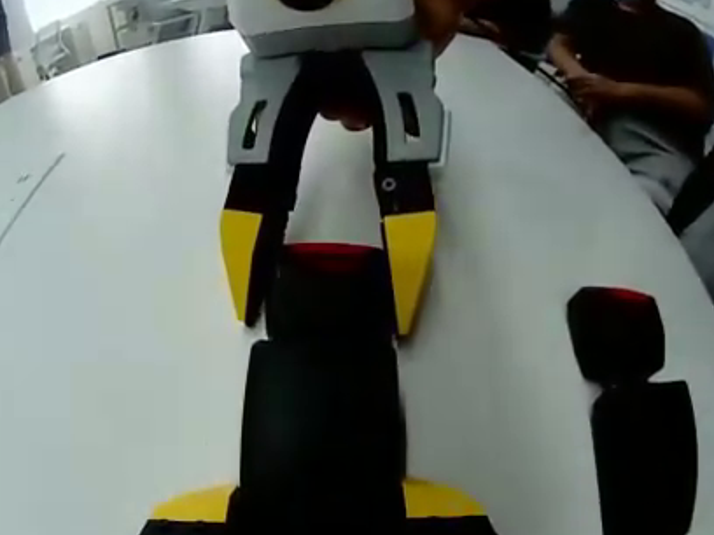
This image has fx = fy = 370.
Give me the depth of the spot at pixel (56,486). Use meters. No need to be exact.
0.10
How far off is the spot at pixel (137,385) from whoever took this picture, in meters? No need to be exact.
0.13
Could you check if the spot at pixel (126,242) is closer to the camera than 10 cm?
No
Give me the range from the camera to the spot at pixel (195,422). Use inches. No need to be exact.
5
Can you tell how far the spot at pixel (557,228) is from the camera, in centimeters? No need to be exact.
22
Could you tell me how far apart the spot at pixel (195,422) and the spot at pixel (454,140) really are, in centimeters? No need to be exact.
26
